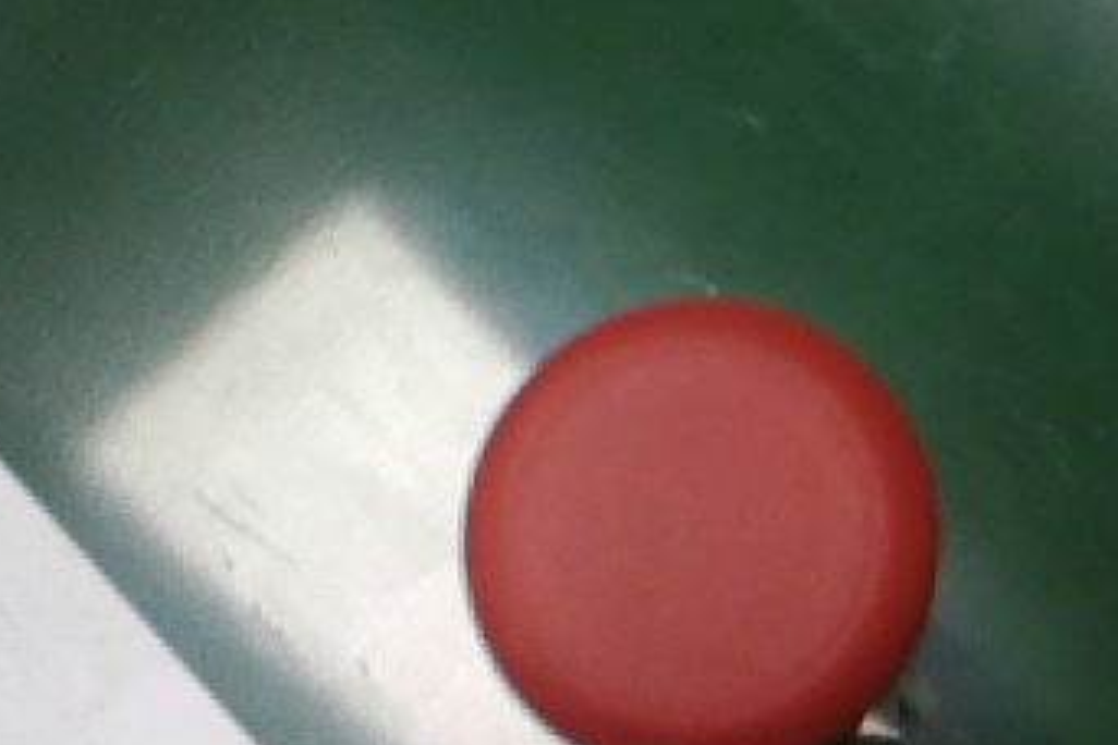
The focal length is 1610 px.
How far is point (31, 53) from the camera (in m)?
0.222
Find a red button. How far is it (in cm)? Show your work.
Position in the image: (704, 534)
Opposite edges: (573, 737), (836, 342)
Size in pixels = sqrt((836 - 573)^2 + (737 - 342)^2) = 475 px
True size: about 3.5 cm
Distance from the camera = focal length * true size / size in pixels = 1610 * 3.5 / 475 = 11.9 cm
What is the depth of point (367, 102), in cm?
21.6
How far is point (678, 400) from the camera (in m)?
0.118
